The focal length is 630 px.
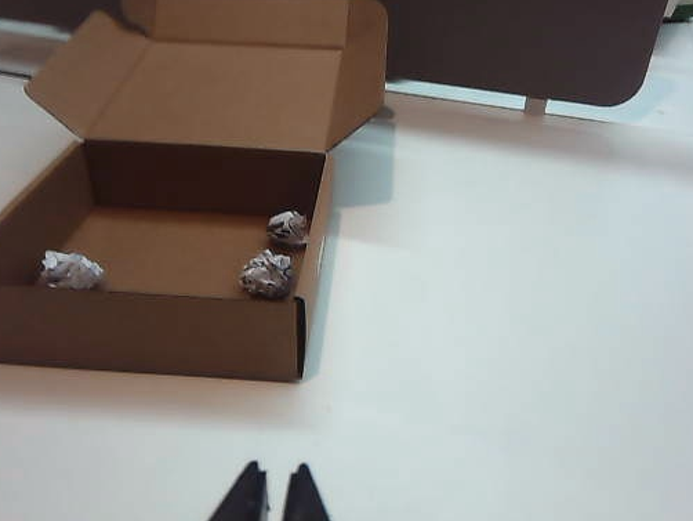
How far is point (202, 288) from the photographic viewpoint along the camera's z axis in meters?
0.44

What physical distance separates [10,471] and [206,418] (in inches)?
3.90

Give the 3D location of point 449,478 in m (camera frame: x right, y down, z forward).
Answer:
(0.053, 0.111, 0.325)

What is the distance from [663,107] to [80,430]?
0.70 meters

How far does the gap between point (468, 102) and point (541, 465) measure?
0.50 m

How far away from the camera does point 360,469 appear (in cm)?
32.8

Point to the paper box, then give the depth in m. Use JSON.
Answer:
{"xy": [127, 328], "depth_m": 0.355}

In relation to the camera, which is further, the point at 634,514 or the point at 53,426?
the point at 53,426

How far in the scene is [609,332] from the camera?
1.377 ft

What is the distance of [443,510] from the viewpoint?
1.019 ft

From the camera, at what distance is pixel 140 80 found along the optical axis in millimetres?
569

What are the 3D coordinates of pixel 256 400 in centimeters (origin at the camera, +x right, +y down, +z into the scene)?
(-5.2, 8.0, 36.3)

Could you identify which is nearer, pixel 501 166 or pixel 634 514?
pixel 634 514

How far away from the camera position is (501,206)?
54.8cm

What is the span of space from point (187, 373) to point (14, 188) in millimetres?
290

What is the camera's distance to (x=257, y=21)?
629mm

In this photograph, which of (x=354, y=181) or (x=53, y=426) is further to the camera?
(x=354, y=181)

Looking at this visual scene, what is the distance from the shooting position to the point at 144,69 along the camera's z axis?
0.58 meters
